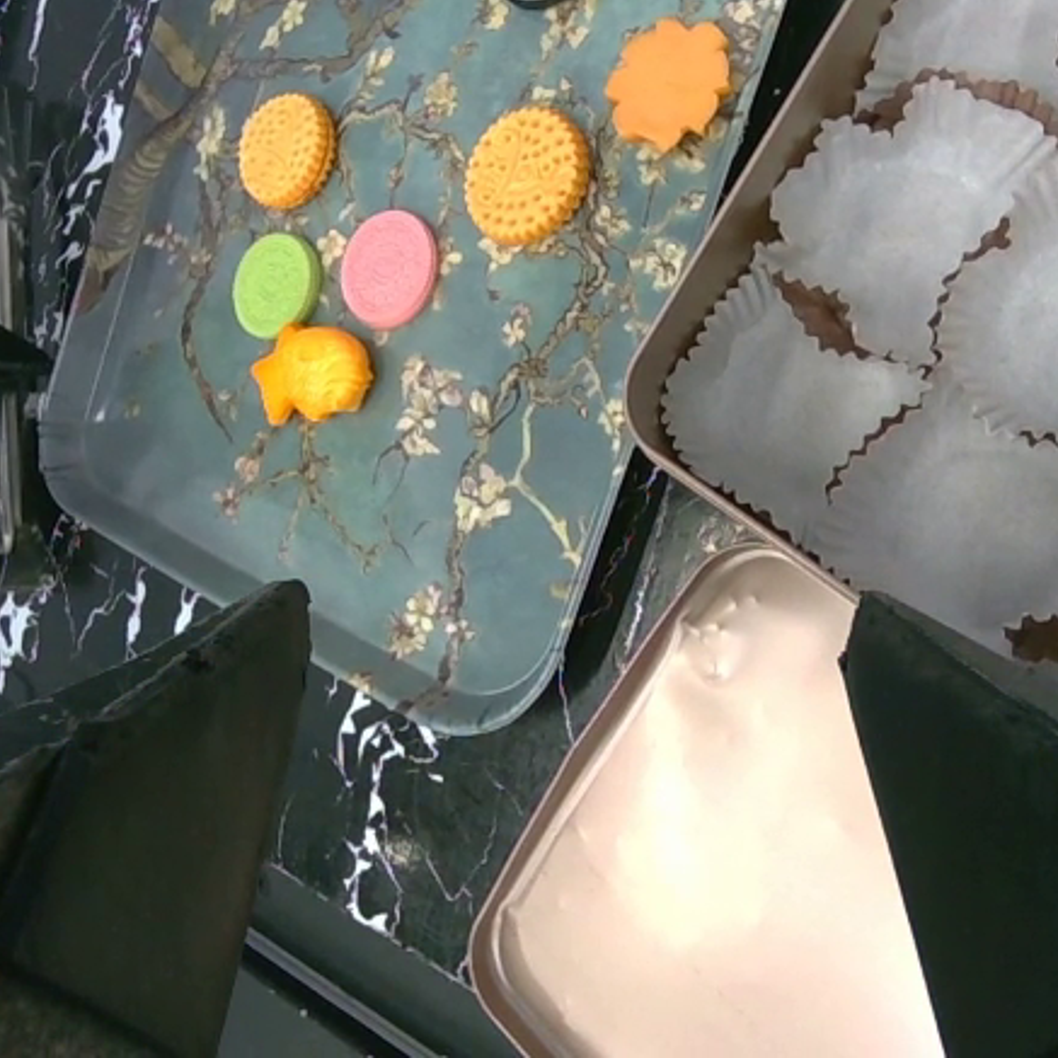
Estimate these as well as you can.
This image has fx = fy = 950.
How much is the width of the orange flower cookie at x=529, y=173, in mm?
47
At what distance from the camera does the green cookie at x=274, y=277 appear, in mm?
387
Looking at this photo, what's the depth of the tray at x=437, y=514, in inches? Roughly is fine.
14
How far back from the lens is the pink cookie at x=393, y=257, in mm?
359
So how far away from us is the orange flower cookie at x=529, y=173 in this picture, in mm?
327
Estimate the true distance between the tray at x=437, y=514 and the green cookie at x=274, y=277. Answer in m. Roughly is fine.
0.13
